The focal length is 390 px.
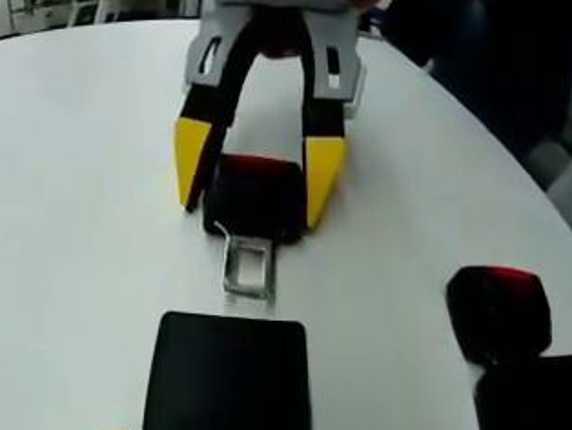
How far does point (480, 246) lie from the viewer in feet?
0.746

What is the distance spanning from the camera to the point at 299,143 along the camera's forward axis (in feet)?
0.940

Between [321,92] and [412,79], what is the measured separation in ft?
1.161

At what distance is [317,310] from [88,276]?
0.108 m

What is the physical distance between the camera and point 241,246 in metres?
0.186

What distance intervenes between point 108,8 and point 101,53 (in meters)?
1.599

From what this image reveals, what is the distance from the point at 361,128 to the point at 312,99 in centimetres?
13.8

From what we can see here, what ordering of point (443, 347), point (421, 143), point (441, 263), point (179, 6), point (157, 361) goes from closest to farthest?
1. point (157, 361)
2. point (443, 347)
3. point (441, 263)
4. point (421, 143)
5. point (179, 6)

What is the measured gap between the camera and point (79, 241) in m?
0.178

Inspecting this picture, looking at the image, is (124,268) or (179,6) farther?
(179,6)

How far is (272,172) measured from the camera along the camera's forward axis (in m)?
0.195

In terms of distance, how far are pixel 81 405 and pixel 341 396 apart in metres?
0.100

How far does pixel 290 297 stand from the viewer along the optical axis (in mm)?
172

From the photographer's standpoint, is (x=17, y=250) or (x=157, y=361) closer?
(x=157, y=361)

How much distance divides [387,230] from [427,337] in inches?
2.89

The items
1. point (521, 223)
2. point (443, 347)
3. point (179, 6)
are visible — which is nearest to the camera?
point (443, 347)

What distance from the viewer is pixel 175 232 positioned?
0.194 metres

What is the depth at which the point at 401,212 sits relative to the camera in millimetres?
239

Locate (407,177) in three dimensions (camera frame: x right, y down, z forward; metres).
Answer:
(0.089, -0.029, 0.274)

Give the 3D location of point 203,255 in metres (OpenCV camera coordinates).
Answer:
(-0.040, 0.020, 0.183)

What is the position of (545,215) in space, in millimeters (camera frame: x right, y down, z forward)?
(228, -8, 282)

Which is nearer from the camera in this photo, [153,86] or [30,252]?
[30,252]

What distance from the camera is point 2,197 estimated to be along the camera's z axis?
0.646 ft
